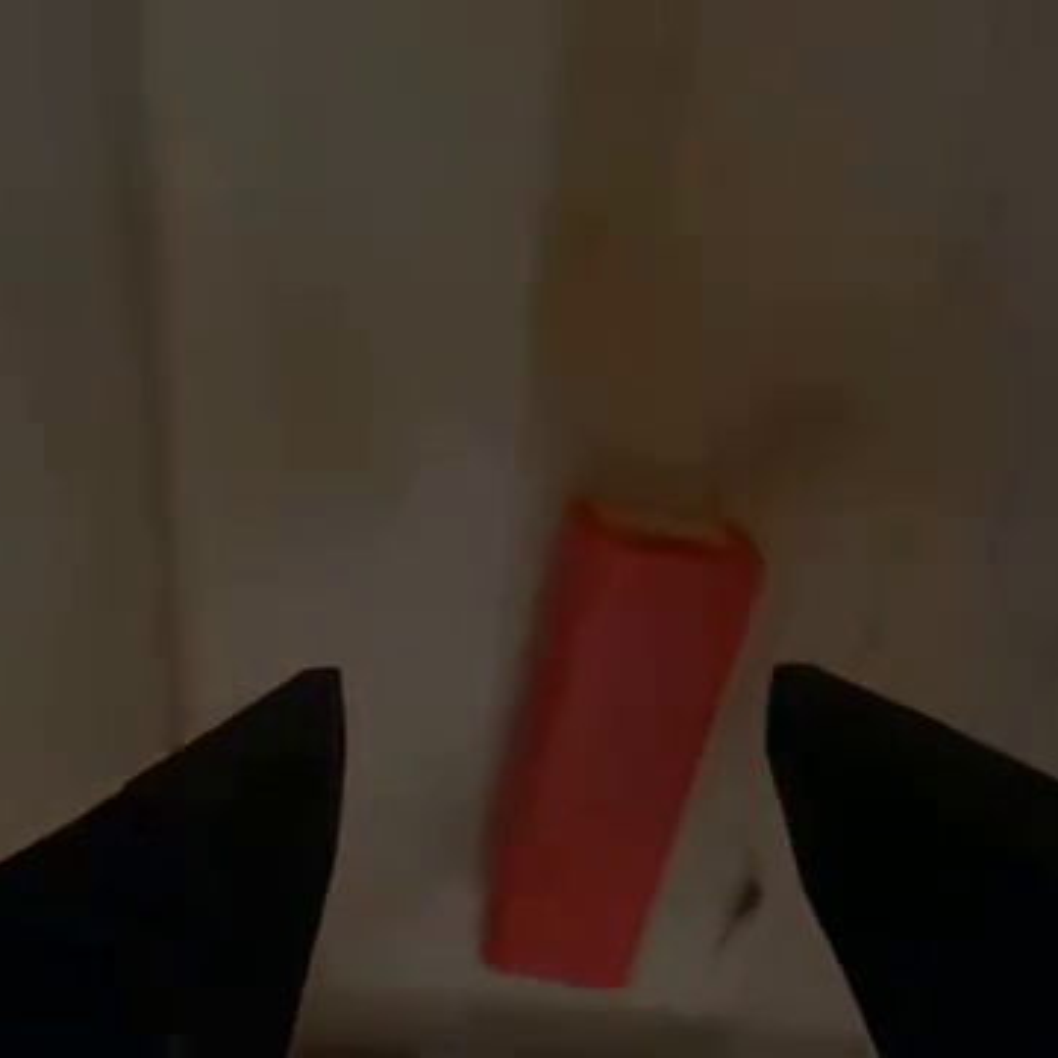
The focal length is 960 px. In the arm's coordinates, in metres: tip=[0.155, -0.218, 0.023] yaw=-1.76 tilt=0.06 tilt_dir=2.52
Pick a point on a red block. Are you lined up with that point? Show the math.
Red block: at (653, 577)
Where the gripper would land: (558, 663)
Offset right in the image ≈ 0.011 m
Offset up in the image ≈ 0.012 m
Image right, in the arm's axes = (cos(yaw), sin(yaw)) = (cos(-1.76), sin(-1.76)) = (-0.188, -0.982)
Image up, in the arm's axes = (-sin(yaw), cos(yaw)) = (0.982, -0.188)
Move = offset right × image right + offset up × image up = 0.011 × (-0.188, -0.982) + 0.012 × (0.982, -0.188) = (0.010, -0.013) m
New position = tip + move = (0.155, -0.218) + (0.010, -0.013) = (0.165, -0.231) m
Length of the move = √(0.010² + (-0.013)²) = 0.016 m
Lined up (within 0.02 m)? 0.016 < 0.02, so yes
